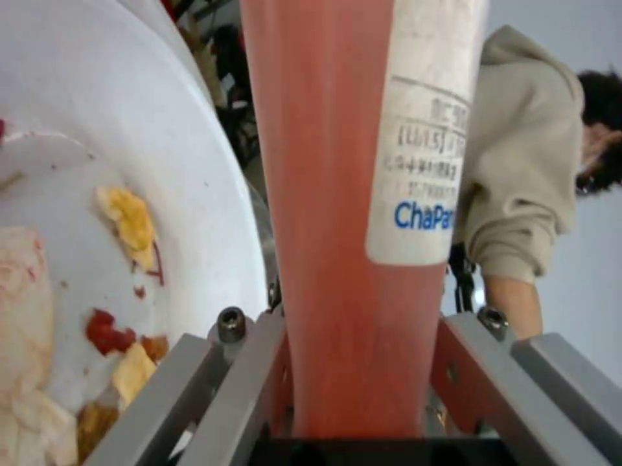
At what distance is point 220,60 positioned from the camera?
75.58 inches

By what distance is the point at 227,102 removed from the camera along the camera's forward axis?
81.96 inches
